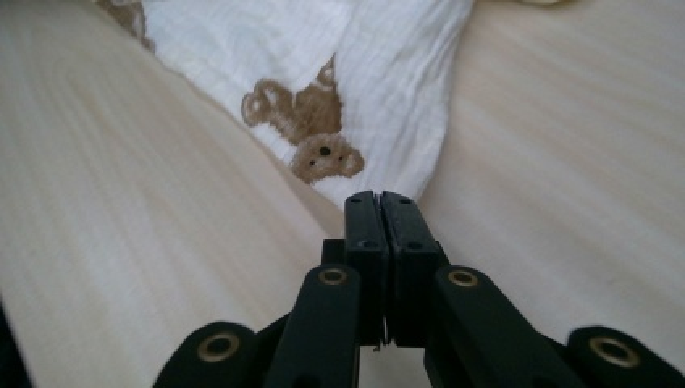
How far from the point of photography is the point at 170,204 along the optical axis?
15.4 cm

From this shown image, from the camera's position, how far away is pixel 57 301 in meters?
0.14

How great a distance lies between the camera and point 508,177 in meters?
0.15

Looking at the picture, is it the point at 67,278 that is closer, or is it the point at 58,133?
the point at 67,278

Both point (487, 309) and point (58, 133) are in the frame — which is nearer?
point (487, 309)

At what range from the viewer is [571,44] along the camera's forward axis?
0.585 feet

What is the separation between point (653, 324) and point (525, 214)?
54mm

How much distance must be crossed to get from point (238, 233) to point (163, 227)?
1.31 inches

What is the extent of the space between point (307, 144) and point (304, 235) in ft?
0.14

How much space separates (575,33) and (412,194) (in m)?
0.13

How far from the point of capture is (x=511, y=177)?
0.486ft

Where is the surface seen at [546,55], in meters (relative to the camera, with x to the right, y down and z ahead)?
(0.104, -0.070, 0.176)

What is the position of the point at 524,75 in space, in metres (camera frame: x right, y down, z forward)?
(0.090, -0.058, 0.172)

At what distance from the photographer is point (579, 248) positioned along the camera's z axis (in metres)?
0.13

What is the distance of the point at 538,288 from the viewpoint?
0.13 m

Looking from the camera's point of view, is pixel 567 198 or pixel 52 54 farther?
pixel 52 54

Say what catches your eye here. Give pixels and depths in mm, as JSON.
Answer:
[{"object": "cloth", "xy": [388, 73], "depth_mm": 174}]

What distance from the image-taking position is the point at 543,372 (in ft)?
0.15
